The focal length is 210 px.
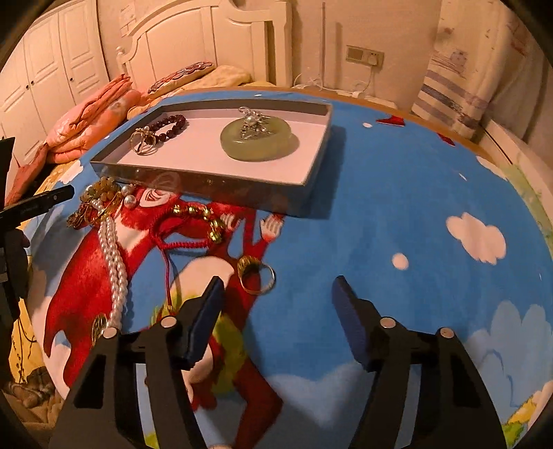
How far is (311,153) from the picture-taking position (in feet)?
0.685

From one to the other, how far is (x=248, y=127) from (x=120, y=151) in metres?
0.205

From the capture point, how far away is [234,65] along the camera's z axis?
910 mm

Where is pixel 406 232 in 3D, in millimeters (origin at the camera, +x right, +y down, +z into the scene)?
(101, 3, 146)

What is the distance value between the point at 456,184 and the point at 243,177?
23.8 cm

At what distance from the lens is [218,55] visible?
0.877m

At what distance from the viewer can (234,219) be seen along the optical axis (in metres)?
0.161

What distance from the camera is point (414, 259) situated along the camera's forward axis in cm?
13.1

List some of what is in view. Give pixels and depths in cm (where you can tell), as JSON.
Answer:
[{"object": "gold ring", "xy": [258, 278]}, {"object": "green jade disc", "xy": [259, 143], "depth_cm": 19.5}, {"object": "wall socket", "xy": [365, 57], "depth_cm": 67.5}, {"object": "shallow grey tray", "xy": [194, 188], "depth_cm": 16.9}, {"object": "pearl necklace", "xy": [114, 263]}, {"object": "dark red bead bracelet", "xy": [169, 126]}]

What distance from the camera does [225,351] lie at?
0.336 feet

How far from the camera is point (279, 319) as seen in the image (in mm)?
114

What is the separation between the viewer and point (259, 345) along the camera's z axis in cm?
10.5

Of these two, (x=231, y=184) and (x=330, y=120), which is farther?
(x=330, y=120)

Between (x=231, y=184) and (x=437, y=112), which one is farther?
(x=437, y=112)

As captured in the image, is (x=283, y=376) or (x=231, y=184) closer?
(x=283, y=376)

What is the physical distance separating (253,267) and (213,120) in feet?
0.821

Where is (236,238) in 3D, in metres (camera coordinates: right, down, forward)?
(-0.030, 0.007, 0.150)

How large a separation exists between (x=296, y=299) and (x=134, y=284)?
0.117m
